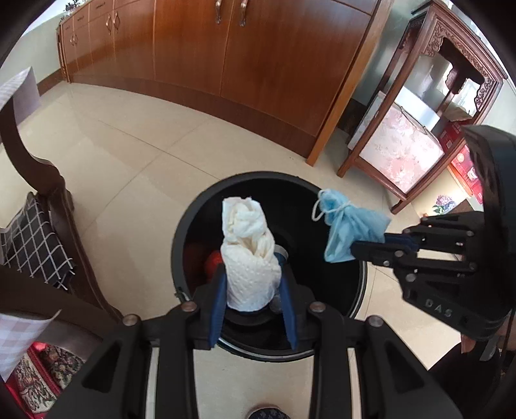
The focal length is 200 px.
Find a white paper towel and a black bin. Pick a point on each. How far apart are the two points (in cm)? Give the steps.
White paper towel: at (253, 269), depth ≈ 10.2 cm
Black bin: at (287, 198), depth ≈ 30.7 cm
Offset across the image ≈ 8.1 cm
Depth offset = 30.7 - 10.2 = 20.5 cm
Distance = √(offset across the image² + depth offset²) = √(8.1² + 20.5²) = 22.0 cm
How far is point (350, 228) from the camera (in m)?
0.151
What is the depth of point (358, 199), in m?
0.642
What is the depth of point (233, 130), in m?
0.697
